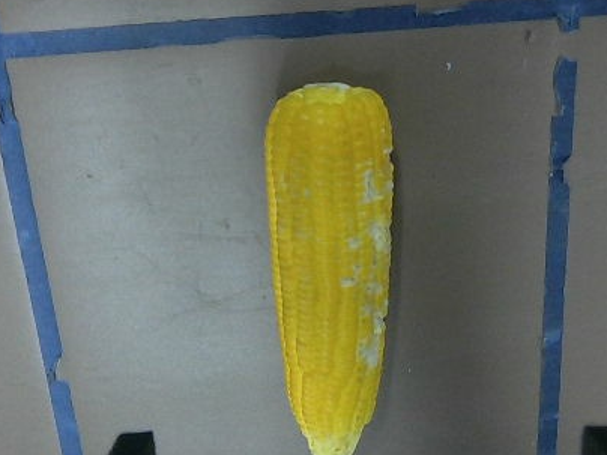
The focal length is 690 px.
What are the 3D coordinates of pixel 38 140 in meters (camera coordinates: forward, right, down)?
(0.299, -0.114, -0.038)

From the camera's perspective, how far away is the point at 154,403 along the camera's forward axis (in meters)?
0.35

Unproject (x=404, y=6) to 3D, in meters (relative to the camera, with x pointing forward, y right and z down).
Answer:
(0.282, 0.042, -0.091)

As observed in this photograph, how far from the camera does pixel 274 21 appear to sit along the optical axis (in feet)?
0.93

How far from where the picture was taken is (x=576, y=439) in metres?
0.36

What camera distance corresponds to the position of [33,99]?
0.958ft

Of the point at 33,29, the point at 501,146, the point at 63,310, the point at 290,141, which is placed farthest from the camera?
the point at 63,310

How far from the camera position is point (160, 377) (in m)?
0.34

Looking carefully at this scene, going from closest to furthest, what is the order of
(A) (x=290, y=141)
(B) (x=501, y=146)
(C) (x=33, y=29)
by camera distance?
(A) (x=290, y=141) < (C) (x=33, y=29) < (B) (x=501, y=146)

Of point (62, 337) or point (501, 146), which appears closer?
point (501, 146)

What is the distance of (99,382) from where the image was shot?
1.127 feet

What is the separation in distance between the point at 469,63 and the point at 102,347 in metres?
0.21

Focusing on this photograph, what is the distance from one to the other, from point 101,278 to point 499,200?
0.609ft

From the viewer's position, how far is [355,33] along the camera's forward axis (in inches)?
11.24

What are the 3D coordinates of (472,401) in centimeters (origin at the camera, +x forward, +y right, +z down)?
(35.3, 8.5, 8.7)

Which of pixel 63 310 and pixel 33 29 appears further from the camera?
pixel 63 310

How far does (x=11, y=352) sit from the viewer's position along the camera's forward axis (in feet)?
1.10

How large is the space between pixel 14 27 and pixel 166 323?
14.7cm

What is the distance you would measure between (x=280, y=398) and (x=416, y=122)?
153 mm

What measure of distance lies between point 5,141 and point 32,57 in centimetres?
3.9

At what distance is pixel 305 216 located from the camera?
26.6 centimetres

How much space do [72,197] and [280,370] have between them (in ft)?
0.42

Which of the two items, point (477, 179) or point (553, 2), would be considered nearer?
point (553, 2)
